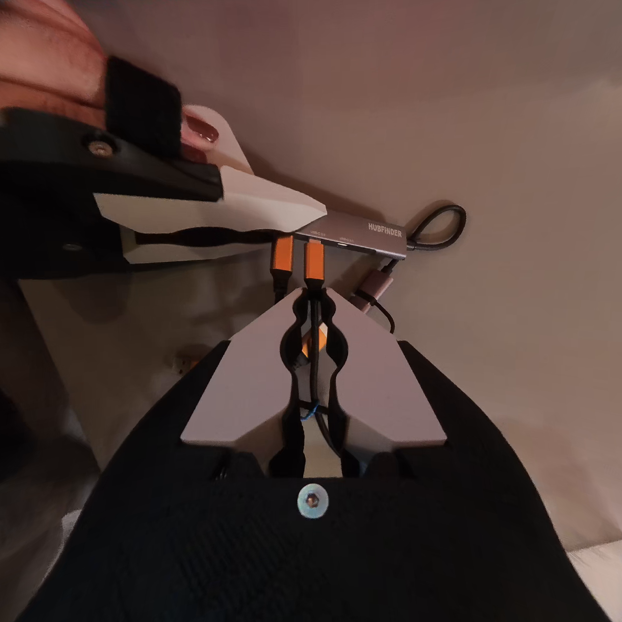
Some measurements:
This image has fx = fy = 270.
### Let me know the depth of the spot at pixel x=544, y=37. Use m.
It's about 0.193 m away.

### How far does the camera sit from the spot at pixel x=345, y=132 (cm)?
I'd say 18.0 cm.

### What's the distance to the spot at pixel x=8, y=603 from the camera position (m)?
It's about 0.166 m away.

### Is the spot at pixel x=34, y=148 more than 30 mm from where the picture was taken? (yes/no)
Yes.

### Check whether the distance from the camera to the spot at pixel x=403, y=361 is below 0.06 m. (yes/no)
No.

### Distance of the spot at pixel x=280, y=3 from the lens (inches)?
Its depth is about 6.7 in.

